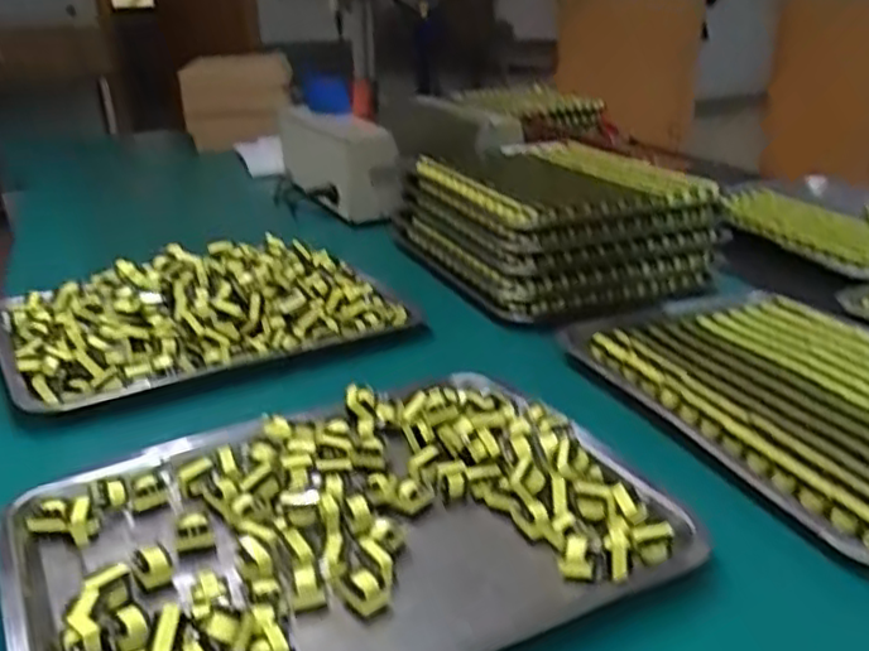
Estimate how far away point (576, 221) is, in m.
0.944
